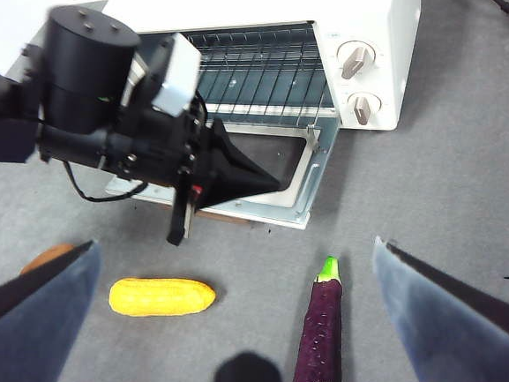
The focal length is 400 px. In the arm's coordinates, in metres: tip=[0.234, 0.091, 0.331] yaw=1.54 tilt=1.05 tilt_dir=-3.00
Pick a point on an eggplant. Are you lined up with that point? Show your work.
Eggplant: pixel (318, 362)
Where the gripper would land if lowered straight down: below the image
Offset right in the image: about -0.011 m
Offset up in the image: about 0.026 m
Image right, in the arm's axes = (cos(yaw), sin(yaw)) = (cos(1.54), sin(1.54)) = (0.031, 1.000)
Image up, in the arm's axes = (-sin(yaw), cos(yaw)) = (-1.000, 0.031)
Move = offset right * image right + offset up * image up = -0.011 * (0.031, 1.000) + 0.026 * (-1.000, 0.031) = (-0.026, -0.010) m
Goal = tip + move = (0.234, 0.091) + (-0.026, -0.010) = (0.208, 0.081) m
Length of the move = sqrt((-0.026)^2 + (-0.010)^2) = 0.028 m
Lined up (within 0.02 m)? 0.028 >= 0.02, so no
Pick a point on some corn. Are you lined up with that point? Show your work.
Corn: pixel (134, 297)
Where the gripper would land if lowered straight down: below the image
Offset right in the image: about -0.213 m
Offset up in the image: about 0.105 m
Image right, in the arm's axes = (cos(yaw), sin(yaw)) = (cos(1.54), sin(1.54)) = (0.031, 1.000)
Image up, in the arm's axes = (-sin(yaw), cos(yaw)) = (-1.000, 0.031)
Move = offset right * image right + offset up * image up = -0.213 * (0.031, 1.000) + 0.105 * (-1.000, 0.031) = (-0.112, -0.210) m
Goal = tip + move = (0.234, 0.091) + (-0.112, -0.210) = (0.122, -0.119) m
Length of the move = sqrt((-0.112)^2 + (-0.210)^2) = 0.238 m
Lined up (within 0.02 m)? 0.238 >= 0.02, so no
